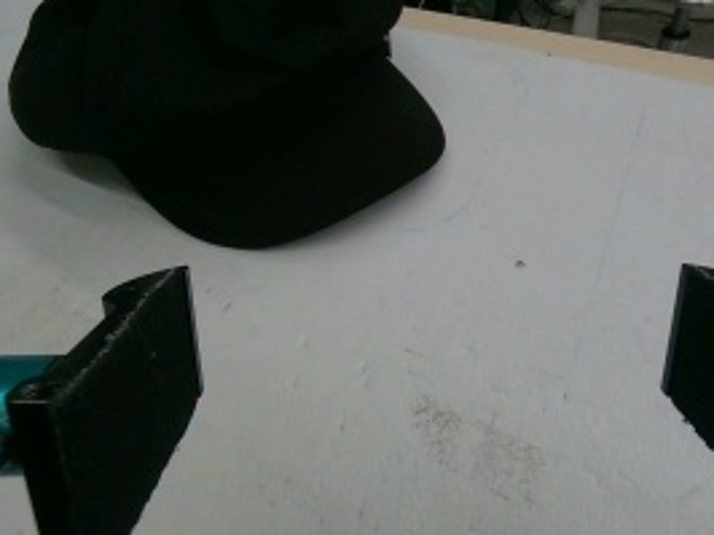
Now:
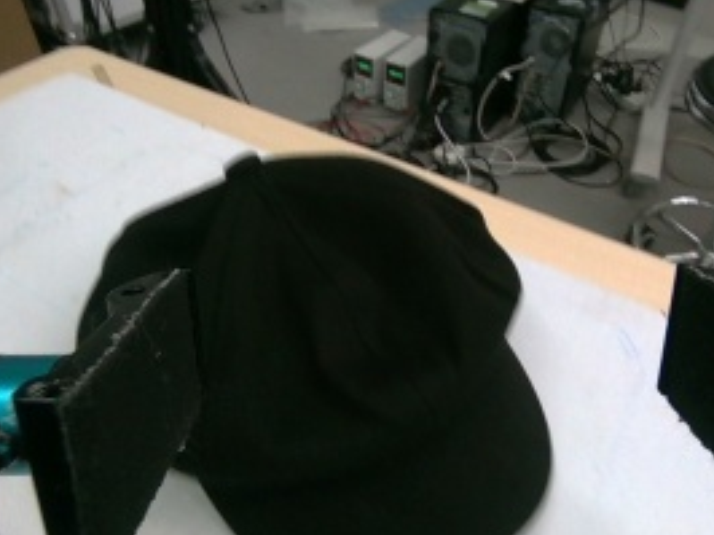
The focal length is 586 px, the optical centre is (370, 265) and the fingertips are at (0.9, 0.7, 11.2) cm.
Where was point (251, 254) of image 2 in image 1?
out of view
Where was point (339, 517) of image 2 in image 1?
[252, 175]
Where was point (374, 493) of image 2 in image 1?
[283, 154]
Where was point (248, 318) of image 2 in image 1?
[152, 23]
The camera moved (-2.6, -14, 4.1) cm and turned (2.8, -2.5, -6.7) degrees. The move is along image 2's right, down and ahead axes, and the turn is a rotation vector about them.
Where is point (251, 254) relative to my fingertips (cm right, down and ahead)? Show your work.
In image 1: out of view, so can't triangulate
Depth ≈ 27.3 cm
Right of the camera = (x − centre x) × depth ÷ focal length = (251 − 370) × 27.3 ÷ 586 = -5.5 cm
Down from the camera = (y − centre y) × depth ÷ focal length = (254 − 265) × 27.3 ÷ 586 = -0.5 cm
From the fingertips = (right, down, depth) − fingertips = (-5.5, -0.5, 27.3) − (0.9, 0.7, 11.2) = (-6.4, -1.2, 16.1) cm
Between the fingers? no
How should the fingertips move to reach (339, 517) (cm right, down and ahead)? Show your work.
In image 1: (252, 175)
Lens distortion: small
Without the rotation = (252, 175) rotated by (-2.8, 2.5, 6.7) degrees = (288, 193)
Parallax in y = 193 − 517 = -324 px
Pixels from centre = 193 − 265 = -72 px
Depth = (focal length × move down − pixels from centre × move ahead) ÷ parallax = (586 × (-14) − (-72) × 4.1) ÷ (-324) = (-8204 − (-295.2)) ÷ (-324) = -7908.8 ÷ (-324) = 24.4 cm
Right of the camera = (x − centre x) × depth ÷ focal length = (339 − 370) × 24.4 ÷ 586 = -1.3 cm
Down from the camera = (y − centre y) × depth ÷ focal length = (517 − 265) × 24.4 ÷ 586 = 10.5 cm
From the fingertips = (right, down, depth) − fingertips = (-1.3, 10.5, 24.4) − (0.9, 0.7, 11.2) = (-2.2, 9.8, 13.2) cm
Between the fingers? no
